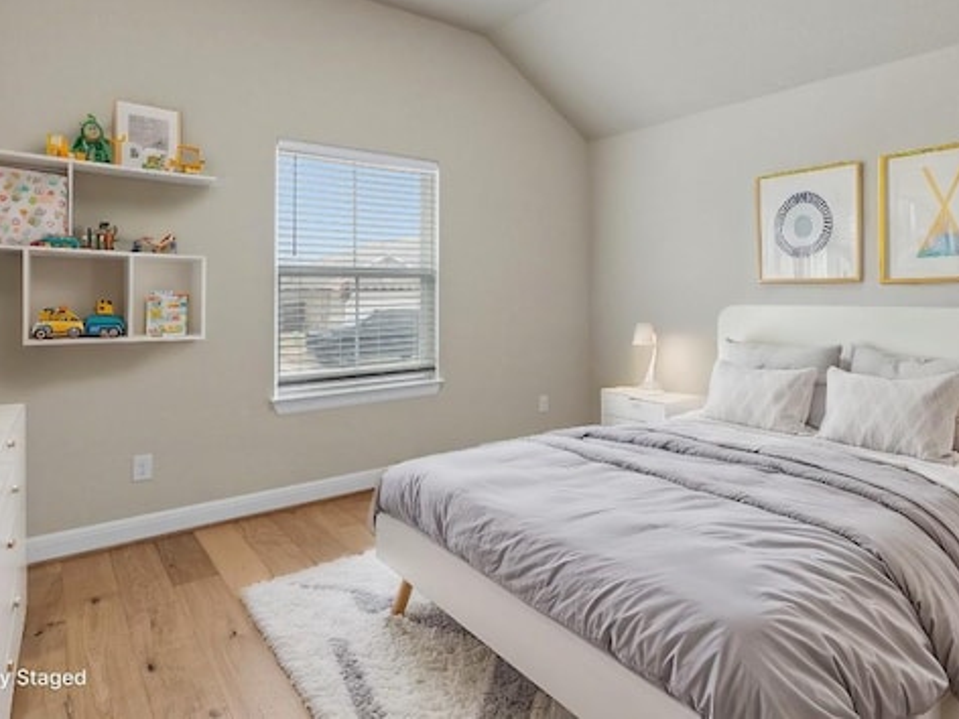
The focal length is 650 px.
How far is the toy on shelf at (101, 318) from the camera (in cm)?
281.4
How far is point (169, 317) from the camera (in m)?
2.988
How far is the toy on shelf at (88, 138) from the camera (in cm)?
281.2
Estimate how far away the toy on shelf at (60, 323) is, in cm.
270.3
